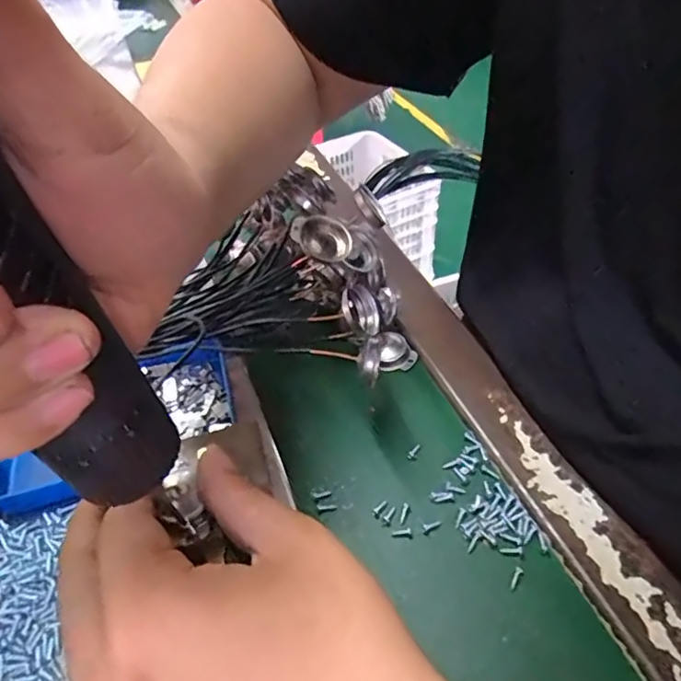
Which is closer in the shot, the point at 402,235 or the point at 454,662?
the point at 454,662

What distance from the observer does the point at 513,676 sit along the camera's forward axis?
217 mm

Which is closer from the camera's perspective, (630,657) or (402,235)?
(630,657)

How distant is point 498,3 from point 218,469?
11.94 inches

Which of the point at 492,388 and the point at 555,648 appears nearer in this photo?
the point at 555,648

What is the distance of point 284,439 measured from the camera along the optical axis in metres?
0.302

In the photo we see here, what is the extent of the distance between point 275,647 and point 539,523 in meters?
0.156

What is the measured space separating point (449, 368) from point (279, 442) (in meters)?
0.108

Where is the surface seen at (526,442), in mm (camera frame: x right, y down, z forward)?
(97, 53, 294)

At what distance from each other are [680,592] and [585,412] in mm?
88

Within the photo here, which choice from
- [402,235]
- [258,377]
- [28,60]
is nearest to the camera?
[28,60]

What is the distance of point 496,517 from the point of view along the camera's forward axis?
0.266 metres

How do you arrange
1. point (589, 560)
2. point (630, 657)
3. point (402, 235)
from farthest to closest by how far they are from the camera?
point (402, 235) > point (589, 560) > point (630, 657)

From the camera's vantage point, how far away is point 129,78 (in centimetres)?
81.8

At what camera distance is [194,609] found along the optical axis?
154mm

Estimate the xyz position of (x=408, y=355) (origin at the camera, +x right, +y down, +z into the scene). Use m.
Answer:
(0.041, 0.009, 0.344)

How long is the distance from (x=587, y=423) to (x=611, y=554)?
2.52 inches

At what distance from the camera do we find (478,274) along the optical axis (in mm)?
365

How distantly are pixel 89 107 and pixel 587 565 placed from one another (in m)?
0.250

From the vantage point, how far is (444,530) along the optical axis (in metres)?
0.263

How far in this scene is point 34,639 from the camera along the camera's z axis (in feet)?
0.727

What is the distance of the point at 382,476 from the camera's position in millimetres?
288

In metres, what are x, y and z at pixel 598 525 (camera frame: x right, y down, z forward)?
(0.117, 0.084, 0.258)
